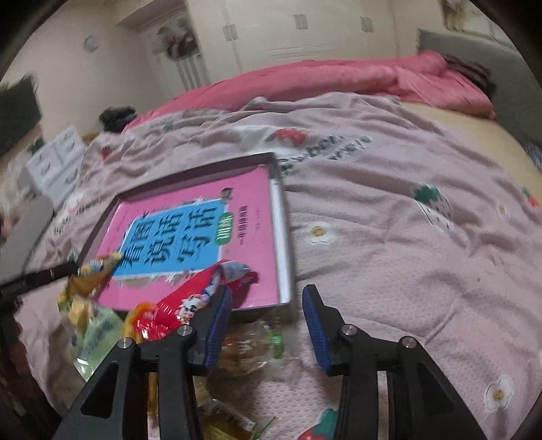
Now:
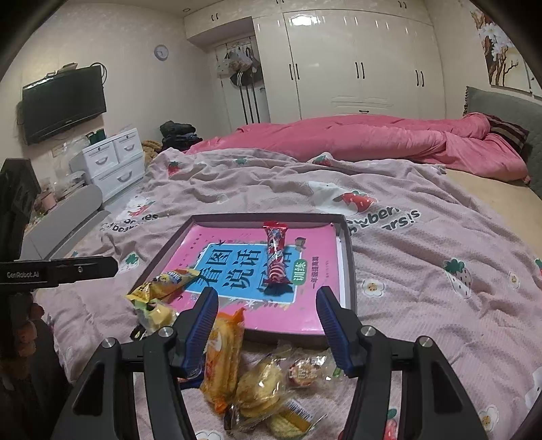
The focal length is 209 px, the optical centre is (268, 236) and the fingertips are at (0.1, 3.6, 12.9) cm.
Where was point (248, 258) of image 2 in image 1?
[169, 224]
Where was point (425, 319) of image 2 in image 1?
[398, 265]
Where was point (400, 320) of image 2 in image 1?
[362, 270]
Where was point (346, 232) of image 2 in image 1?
[278, 170]
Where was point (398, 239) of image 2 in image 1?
[346, 168]
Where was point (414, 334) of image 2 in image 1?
[385, 291]
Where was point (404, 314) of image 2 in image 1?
[367, 262]
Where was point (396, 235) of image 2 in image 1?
[344, 165]
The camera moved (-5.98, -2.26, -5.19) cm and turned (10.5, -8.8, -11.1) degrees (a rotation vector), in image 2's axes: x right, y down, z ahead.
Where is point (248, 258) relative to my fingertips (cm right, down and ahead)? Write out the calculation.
Match in image 1: (169, 224)
Lens distortion: too large to triangulate
Depth ~ 32.9 cm
Right of the camera = (x - centre x) * depth / focal length = (248 - 268) * 32.9 / 209 = -3.1 cm
Down from the camera = (y - centre y) * depth / focal length = (258 - 236) * 32.9 / 209 = 3.5 cm
From the fingertips = (right, down, depth) - fingertips = (-3.1, 3.5, 32.9) - (0.1, 3.6, 12.9) = (-3.2, -0.1, 20.0) cm
Is that point where the fingertips would close? no
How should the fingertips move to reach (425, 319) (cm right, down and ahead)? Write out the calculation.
Match in image 1: (398, 265)
Lens distortion: too large to triangulate
Depth ~ 17.8 cm
Right of the camera ~ 18.4 cm
Down from the camera ~ 9.6 cm
From the fingertips = (right, down, depth) - fingertips = (18.4, 9.6, 17.8) - (0.1, 3.6, 12.9) = (18.3, 6.0, 4.9) cm
Is that point where the fingertips would close? no
